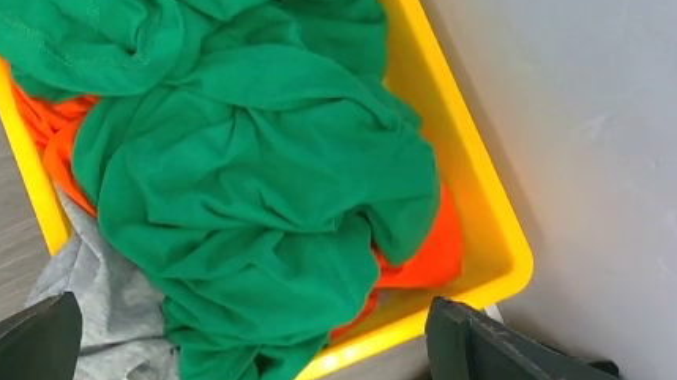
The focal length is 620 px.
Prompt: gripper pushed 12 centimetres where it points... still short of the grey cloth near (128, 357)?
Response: no

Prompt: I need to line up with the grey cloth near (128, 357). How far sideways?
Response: left 6.8 centimetres

